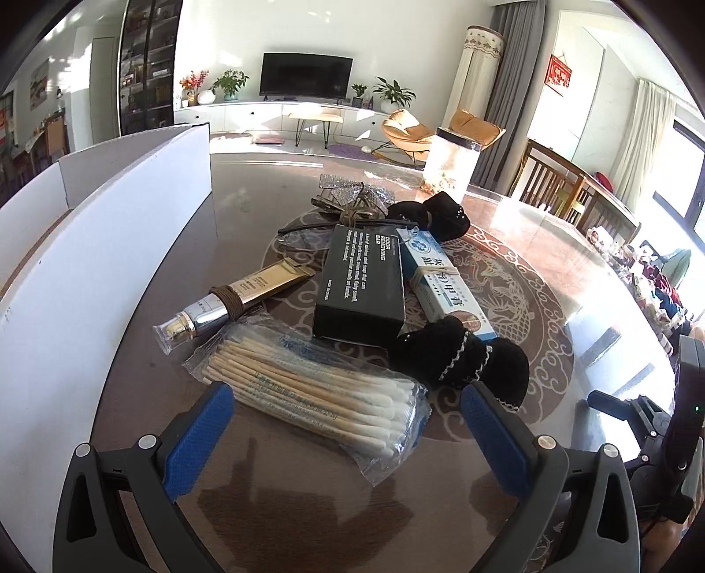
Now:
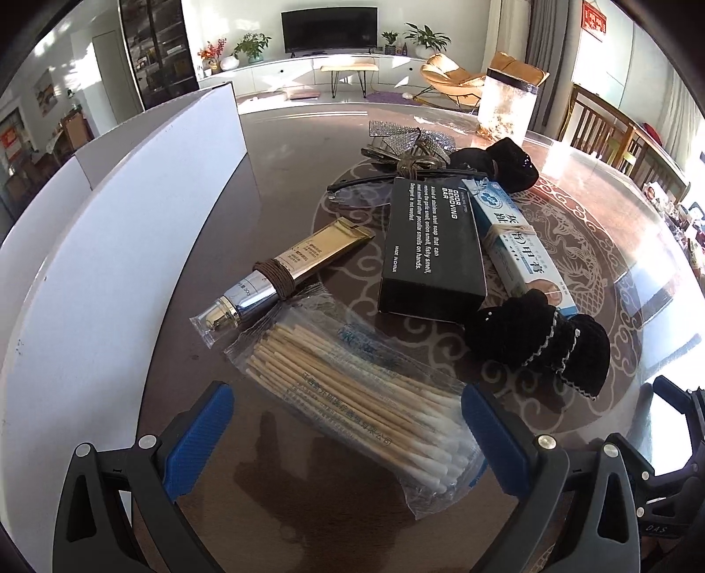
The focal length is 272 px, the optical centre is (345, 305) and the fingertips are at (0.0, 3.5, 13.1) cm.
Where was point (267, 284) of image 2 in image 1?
[221, 305]
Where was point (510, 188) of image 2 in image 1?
[442, 236]
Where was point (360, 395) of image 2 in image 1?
[304, 385]
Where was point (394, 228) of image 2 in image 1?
[329, 265]
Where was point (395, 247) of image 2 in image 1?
[328, 281]
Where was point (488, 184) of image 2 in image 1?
[419, 232]
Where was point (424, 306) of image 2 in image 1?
[352, 332]
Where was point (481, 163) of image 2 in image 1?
[416, 214]
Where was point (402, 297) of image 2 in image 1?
[333, 323]
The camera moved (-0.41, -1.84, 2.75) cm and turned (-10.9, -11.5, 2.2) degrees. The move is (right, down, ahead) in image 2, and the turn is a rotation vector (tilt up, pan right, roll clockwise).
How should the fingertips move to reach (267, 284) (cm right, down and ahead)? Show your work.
Match in image 1: (221, 305)
Lens distortion: small
With the camera's turn undone = (221, 305) rotated by (10.9, 11.5, -2.2) degrees = (280, 258)
Disparity in y = 258 - 284 = -26 px
Pixels from centre = 258 - 305 = -47 px
Depth = (focal length × move down - pixels from centre × move ahead) / disparity = (272 × (-1.84) - (-47) × 2.75) / (-26) = (-500.48 - (-129.25)) / (-26) = -371.23 / (-26) = 14.3 cm
Right of the camera = (x - centre x) × depth / focal length = (267 - 345) × 14.3 / 272 = -4.1 cm
Down from the camera = (y - centre y) × depth / focal length = (284 - 305) × 14.3 / 272 = -1.1 cm
Offset = (right, down, depth) - fingertips = (-4.1, -1.1, 14.3) - (0.0, 3.5, 13.1) = (-4.1, -4.6, 1.2) cm
Would the fingertips close on that exact spot? no
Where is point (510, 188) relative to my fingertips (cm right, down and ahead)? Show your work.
Match in image 1: (442, 236)
Lens distortion: too large to triangulate
Depth ≈ 22.8 cm
Right of the camera ≈ 17.3 cm
Down from the camera ≈ -12.3 cm
Offset = (right, down, depth) - fingertips = (17.3, -12.3, 22.8) - (0.0, 3.5, 13.1) = (17.3, -15.8, 9.7) cm
Would the fingertips close on that exact spot? no
